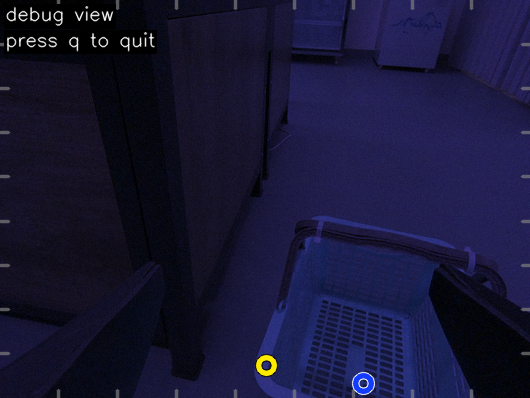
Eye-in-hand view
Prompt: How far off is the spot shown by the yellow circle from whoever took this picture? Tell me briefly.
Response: 40.6 cm, roughly.

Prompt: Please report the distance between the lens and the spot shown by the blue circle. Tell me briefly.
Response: It's roughly 57.9 cm from the lens.

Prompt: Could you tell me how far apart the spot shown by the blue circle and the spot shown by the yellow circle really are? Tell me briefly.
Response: It comes to 27.1 cm.

